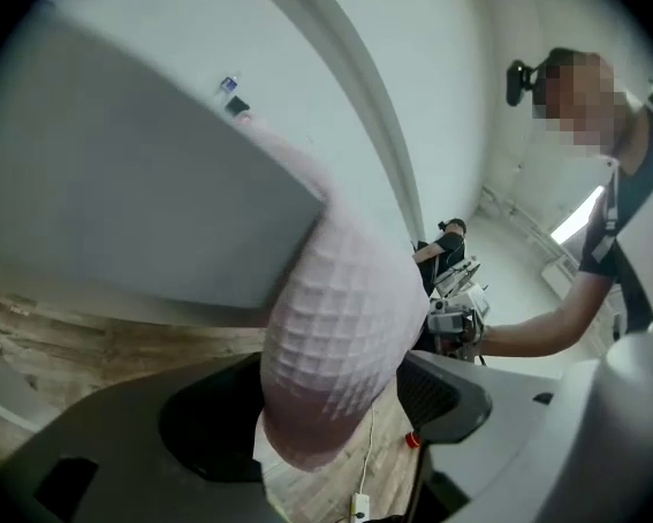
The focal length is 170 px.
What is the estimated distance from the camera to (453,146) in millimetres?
1281

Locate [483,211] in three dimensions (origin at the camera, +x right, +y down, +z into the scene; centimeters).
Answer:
(324.9, -109.6, 283.3)

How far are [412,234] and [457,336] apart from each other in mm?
2475

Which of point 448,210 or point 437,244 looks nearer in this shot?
point 437,244

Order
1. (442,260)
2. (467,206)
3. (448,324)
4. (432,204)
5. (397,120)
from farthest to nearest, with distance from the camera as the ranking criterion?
(467,206) > (432,204) > (442,260) > (397,120) > (448,324)

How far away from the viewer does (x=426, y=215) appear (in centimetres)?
189.6

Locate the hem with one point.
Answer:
(336,335)

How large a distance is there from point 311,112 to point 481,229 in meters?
3.855

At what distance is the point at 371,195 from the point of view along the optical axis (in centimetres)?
143.8

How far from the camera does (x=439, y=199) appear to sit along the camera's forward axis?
1808 mm

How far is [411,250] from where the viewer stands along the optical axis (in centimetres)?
277.7

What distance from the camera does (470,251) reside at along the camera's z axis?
2.914 meters

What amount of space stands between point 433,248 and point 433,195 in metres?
0.793

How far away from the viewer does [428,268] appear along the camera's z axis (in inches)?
50.89

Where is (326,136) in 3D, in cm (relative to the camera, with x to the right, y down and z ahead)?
(-0.2, -74.5, 91.8)

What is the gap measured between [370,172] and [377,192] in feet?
0.781

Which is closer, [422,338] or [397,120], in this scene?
[422,338]

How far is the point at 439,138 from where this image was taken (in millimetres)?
1133
